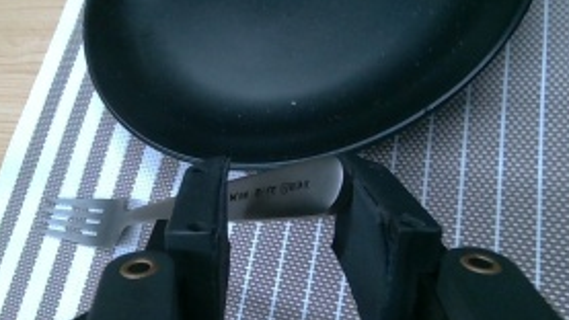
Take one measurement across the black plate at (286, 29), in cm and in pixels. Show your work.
True size: about 18.7 cm
Edges: (85, 41), (504, 41)
Size in the image = 504 - 85 = 419 px
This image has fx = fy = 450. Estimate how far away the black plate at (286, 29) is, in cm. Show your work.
Distance = focal length * true size / size in the image = 450 * 18.7 / 419 = 20.1 cm
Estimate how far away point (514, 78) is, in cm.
17.4
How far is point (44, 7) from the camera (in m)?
0.293
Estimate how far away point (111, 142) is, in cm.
23.3
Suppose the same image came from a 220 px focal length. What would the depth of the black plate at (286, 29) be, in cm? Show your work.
Distance = focal length * true size / size in the image = 220 * 18.7 / 419 = 9.8 cm
